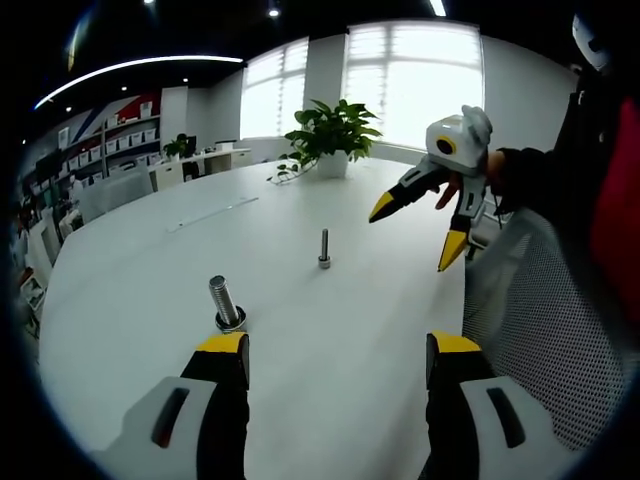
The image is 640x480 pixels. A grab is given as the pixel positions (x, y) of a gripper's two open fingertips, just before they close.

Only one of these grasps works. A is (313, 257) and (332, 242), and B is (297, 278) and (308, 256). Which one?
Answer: A

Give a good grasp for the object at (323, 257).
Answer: [[310, 250], [337, 247]]

